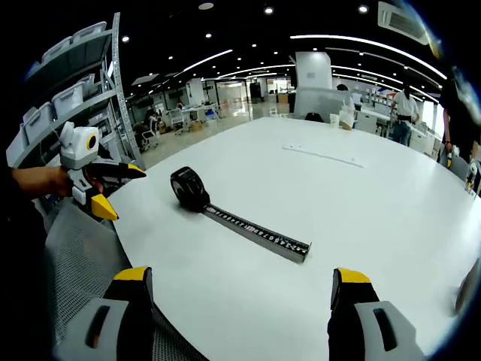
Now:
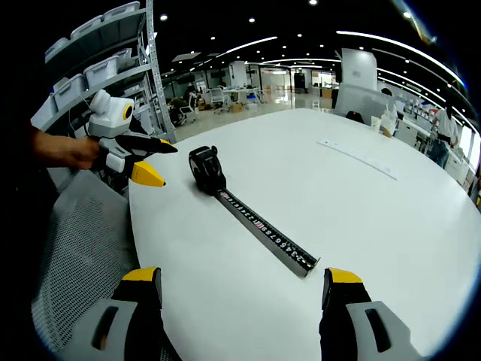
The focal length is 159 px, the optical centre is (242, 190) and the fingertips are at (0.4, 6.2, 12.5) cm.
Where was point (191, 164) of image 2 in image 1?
[173, 185]
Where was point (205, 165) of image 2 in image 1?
[189, 184]
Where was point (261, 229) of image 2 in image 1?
[253, 231]
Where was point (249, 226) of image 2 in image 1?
[241, 231]
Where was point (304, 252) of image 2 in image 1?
[296, 242]
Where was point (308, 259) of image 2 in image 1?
[301, 247]
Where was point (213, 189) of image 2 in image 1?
[199, 207]
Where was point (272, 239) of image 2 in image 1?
[265, 238]
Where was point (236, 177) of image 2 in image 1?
[216, 192]
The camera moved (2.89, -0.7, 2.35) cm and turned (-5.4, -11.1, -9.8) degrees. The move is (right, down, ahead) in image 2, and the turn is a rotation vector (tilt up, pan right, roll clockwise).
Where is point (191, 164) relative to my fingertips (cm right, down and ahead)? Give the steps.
In image 1: (173, 185)
Lens distortion: too large to triangulate
Depth ~ 33.2 cm
Right of the camera ~ -11.3 cm
Down from the camera ~ -5.8 cm
From the fingertips = (right, down, depth) - fingertips = (-11.3, -5.8, 33.2) - (0.4, 6.2, 12.5) = (-11.7, -12.0, 20.7) cm
If I closed now, would that point be between the fingertips? no
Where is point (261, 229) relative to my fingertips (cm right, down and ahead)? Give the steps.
In image 1: (253, 231)
Lens distortion: small
Without the rotation = (253, 231) rotated by (5.4, 11.1, 9.8) degrees = (278, 220)
Disparity in x = 278 - 261 = 17 px
Pixels from centre = 278 - 242 = 36 px
Depth = (focal length * move right - pixels from centre * move ahead) / disparity = (159 * 2.89 - 36 * 2.35) / 17 = (459.51 - 84.6) / 17 = 374.91 / 17 = 22.1 cm
Right of the camera = (x - centre x) * depth / focal length = (261 - 242) * 22.1 / 159 = 2.6 cm
Down from the camera = (y - centre y) * depth / focal length = (229 - 190) * 22.1 / 159 = 5.4 cm
From the fingertips = (right, down, depth) - fingertips = (2.6, 5.4, 22.1) - (0.4, 6.2, 12.5) = (2.2, -0.8, 9.6) cm
If I closed now, would that point be between the fingertips? no
